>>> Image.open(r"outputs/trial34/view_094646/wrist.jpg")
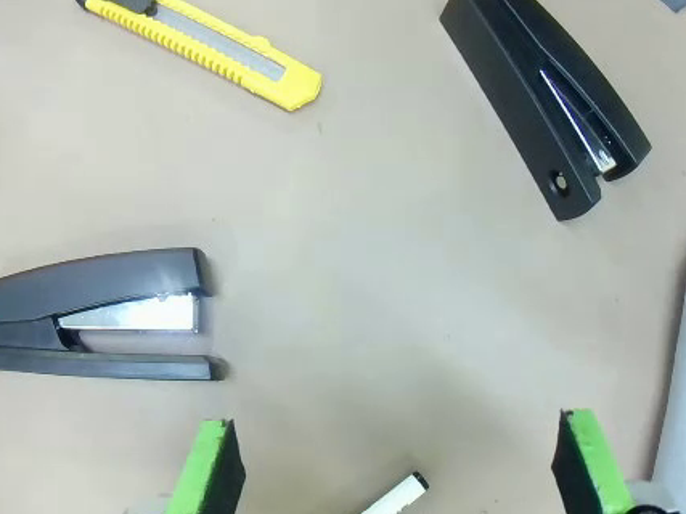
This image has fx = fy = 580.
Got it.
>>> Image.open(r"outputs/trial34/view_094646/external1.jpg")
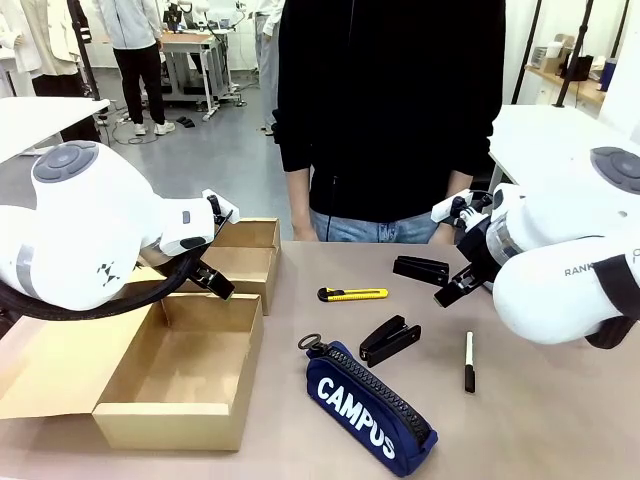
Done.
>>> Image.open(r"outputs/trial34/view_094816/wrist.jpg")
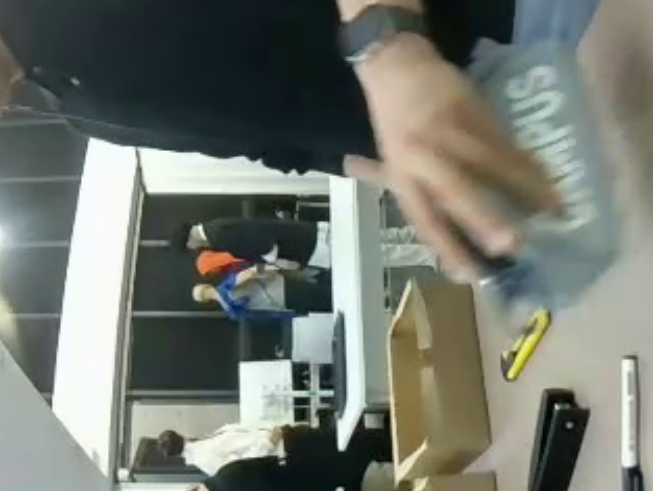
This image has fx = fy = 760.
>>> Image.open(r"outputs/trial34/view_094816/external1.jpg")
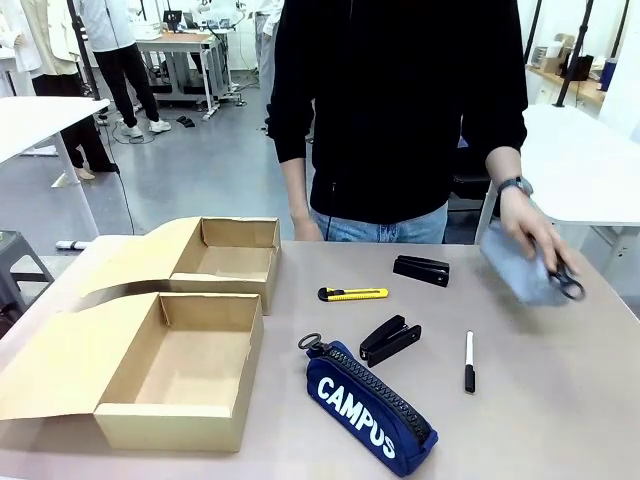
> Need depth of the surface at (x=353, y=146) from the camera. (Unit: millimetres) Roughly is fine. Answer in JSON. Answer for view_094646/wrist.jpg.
{"answer_mm": 260}
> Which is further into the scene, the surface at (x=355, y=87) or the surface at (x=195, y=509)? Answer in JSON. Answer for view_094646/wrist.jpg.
{"answer": "surface at (x=355, y=87)"}
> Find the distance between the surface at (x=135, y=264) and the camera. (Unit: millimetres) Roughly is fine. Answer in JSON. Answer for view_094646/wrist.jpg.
{"answer_mm": 224}
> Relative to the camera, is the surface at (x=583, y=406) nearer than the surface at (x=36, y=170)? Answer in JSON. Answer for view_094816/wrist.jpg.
{"answer": true}
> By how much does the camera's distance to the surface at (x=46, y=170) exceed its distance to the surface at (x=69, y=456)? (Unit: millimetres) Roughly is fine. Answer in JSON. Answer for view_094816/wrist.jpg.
{"answer_mm": 1149}
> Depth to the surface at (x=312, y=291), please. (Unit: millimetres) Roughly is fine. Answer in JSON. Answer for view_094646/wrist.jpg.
{"answer_mm": 250}
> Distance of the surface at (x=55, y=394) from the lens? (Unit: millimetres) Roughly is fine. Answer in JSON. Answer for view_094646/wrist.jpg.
{"answer_mm": 235}
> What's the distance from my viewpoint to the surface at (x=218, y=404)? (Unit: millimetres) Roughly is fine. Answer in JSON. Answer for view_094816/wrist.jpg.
{"answer_mm": 5710}
